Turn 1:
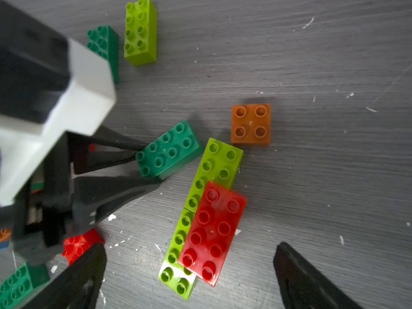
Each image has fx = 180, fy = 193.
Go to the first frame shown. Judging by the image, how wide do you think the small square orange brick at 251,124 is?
3.2 centimetres
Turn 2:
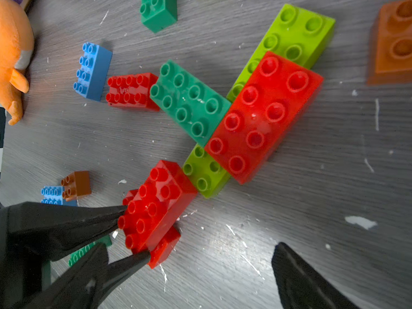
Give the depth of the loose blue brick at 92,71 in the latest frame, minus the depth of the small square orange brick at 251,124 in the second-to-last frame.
7.9 centimetres
